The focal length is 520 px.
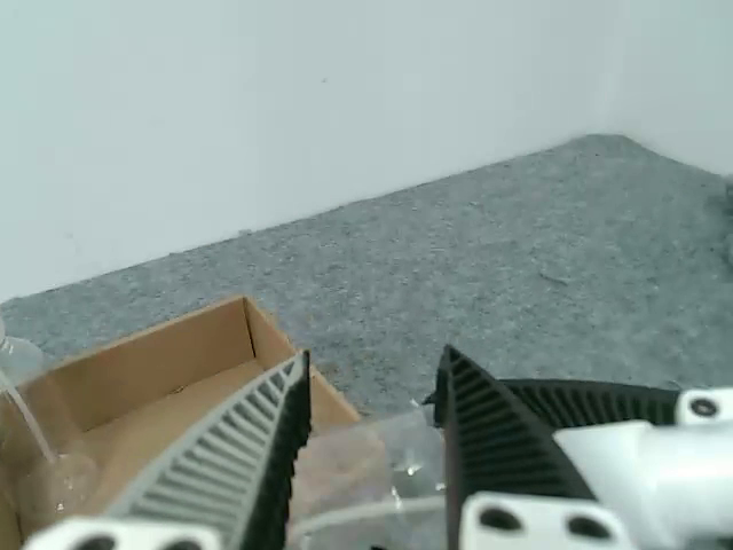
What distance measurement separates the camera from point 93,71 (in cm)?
44.3

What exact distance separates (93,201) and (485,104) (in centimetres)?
44.8

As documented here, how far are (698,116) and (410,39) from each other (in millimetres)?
371

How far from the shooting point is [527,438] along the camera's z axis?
94mm

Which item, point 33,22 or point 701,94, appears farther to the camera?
point 701,94

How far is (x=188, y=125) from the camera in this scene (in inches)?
19.79

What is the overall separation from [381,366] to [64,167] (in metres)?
0.341

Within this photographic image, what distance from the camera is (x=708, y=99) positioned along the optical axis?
61.1 centimetres

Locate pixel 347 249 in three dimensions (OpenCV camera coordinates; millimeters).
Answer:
(-20, -32, 547)

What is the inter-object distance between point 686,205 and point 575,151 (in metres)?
0.157

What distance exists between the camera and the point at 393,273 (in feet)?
1.665

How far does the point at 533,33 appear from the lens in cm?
59.5

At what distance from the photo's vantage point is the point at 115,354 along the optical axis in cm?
34.6

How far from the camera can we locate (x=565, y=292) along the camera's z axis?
473mm

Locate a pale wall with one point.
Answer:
[344,93]

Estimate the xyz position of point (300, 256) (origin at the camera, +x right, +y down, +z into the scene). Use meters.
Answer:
(-0.069, -0.025, 0.540)

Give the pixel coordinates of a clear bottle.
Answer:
[378,470]

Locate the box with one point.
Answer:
[172, 379]

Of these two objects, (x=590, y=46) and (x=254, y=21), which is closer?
(x=254, y=21)
